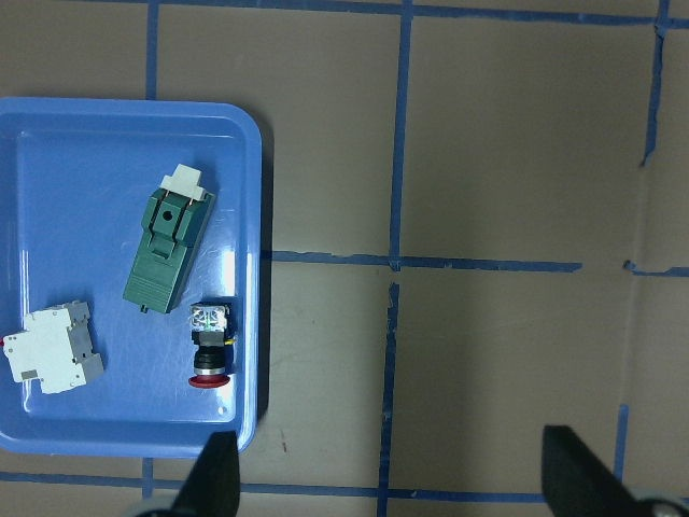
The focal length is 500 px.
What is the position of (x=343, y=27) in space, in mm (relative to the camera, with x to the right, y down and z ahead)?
(-3, -222, 475)

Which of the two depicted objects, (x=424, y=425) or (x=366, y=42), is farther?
(x=424, y=425)

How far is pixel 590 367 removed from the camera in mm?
505

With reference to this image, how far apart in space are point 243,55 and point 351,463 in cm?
41.8

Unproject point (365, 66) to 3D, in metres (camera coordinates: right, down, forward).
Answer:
(0.017, -0.186, 0.478)

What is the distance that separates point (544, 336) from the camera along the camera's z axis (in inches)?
19.76

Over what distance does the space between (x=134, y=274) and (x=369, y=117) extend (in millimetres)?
266

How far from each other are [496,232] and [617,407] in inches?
8.68

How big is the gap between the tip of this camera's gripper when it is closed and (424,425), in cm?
37.1

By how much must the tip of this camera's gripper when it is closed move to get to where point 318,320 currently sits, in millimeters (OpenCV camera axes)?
(-42, 2, 338)

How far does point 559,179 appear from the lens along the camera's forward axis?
48.9 centimetres

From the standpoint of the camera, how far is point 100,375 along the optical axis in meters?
0.499

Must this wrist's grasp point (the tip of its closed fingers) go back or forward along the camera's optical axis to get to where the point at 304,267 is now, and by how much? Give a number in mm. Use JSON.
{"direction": "forward", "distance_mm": 333}

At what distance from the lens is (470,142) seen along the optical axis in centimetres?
48.5

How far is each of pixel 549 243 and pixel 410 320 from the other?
15.7 centimetres

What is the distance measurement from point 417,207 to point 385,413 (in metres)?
0.210

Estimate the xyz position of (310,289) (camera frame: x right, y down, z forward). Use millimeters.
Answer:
(-36, 29, 495)

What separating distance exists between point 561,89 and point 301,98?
251 millimetres

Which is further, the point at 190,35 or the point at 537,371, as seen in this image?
the point at 537,371

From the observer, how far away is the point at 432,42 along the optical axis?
477mm

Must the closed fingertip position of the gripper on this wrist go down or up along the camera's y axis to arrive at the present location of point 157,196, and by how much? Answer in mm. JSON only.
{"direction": "up", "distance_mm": 114}

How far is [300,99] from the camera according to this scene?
480 millimetres

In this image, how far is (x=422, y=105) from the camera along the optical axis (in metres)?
0.482

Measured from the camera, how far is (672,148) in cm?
48.8
